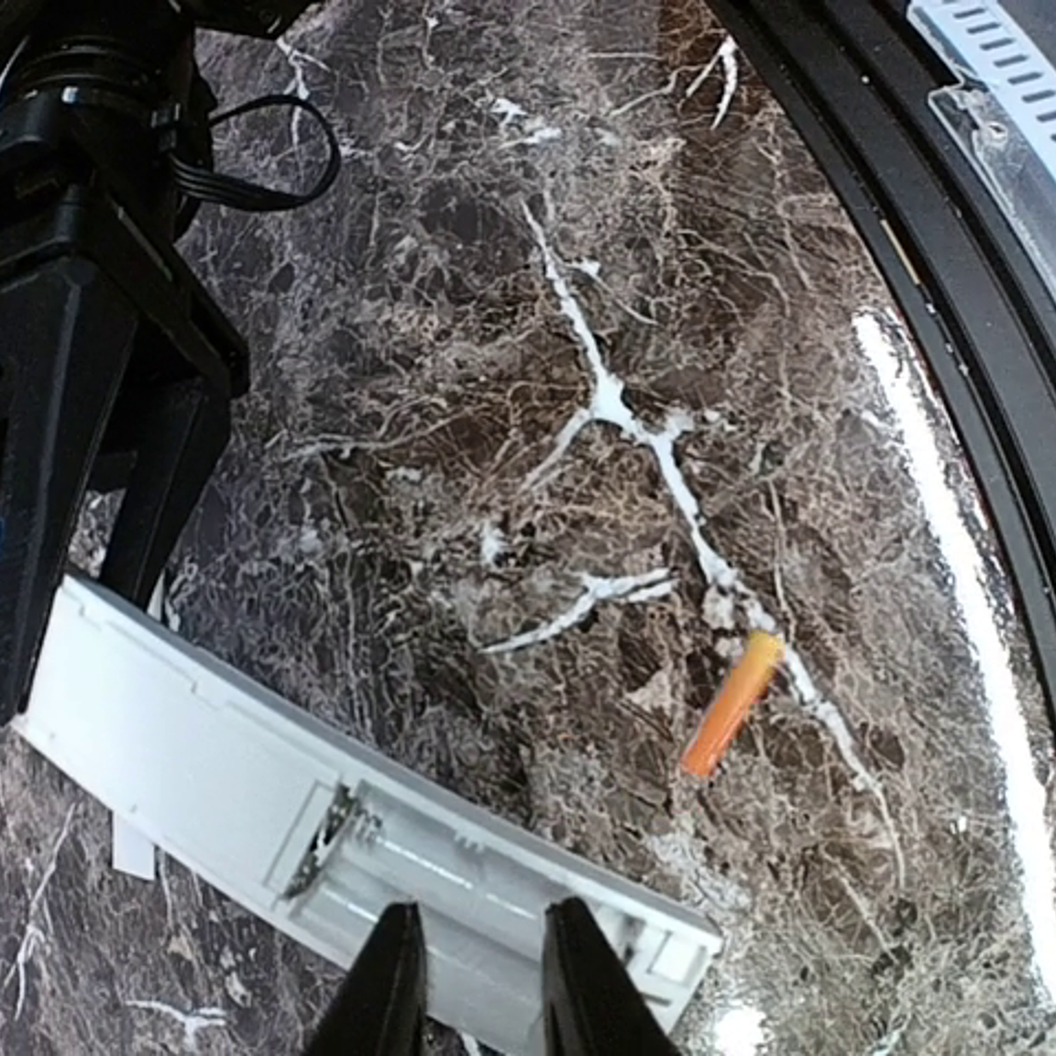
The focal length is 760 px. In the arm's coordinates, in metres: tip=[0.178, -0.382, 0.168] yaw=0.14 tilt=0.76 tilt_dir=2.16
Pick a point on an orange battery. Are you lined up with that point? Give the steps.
Orange battery: at (698, 760)
Where the gripper would land, going straight down: (490, 928)
Offset right in the picture ≈ 0.012 m
Offset up in the picture ≈ 0.013 m
Picture right, in the arm's axes = (cos(yaw), sin(yaw)) = (cos(0.14), sin(0.14)) = (0.990, 0.140)
Picture up, in the arm's axes = (-sin(yaw), cos(yaw)) = (-0.140, 0.990)
Move = offset right × picture right + offset up × picture up = 0.012 × (0.990, 0.140) + 0.013 × (-0.140, 0.990) = (0.010, 0.015) m
Goal = tip + move = (0.178, -0.382) + (0.010, 0.015) = (0.188, -0.367) m
Length of the move = √(0.010² + 0.015²) = 0.018 m
Lined up (within 0.02 m)? 0.018 < 0.02, so yes
